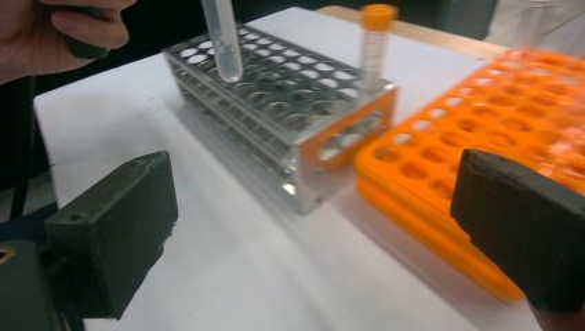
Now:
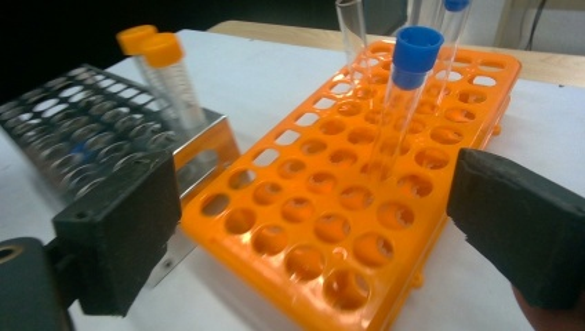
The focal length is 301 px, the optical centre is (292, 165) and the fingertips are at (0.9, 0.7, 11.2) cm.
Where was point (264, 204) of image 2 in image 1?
[433, 161]
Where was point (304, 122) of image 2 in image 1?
[454, 103]
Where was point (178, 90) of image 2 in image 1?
[367, 55]
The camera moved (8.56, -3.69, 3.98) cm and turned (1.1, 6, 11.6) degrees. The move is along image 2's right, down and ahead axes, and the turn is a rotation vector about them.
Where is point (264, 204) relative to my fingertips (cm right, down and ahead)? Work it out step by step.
Same point in image 1: (433, 161)
Lens distortion: small
Without the rotation = (433, 161) rotated by (-1.1, -6, -11.6) degrees = (393, 143)
Disparity in x = 393 - 264 = 129 px
Pixels from centre = 393 - 292 = 101 px
Depth = (focal length × move right - pixels from centre × move ahead) / disparity = (301 × 8.56 - 101 × 3.98) / 129 = (2576.56 - 401.98) / 129 = 2174.58 / 129 = 16.9 cm
Right of the camera = (x - centre x) × depth / focal length = (264 - 292) × 16.9 / 301 = -1.6 cm
Down from the camera = (y - centre y) × depth / focal length = (204 - 165) × 16.9 / 301 = 2.2 cm
Offset = (right, down, depth) - fingertips = (-1.6, 2.2, 16.9) - (0.9, 0.7, 11.2) = (-2.5, 1.5, 5.7) cm
Is that point where the fingertips would close? no
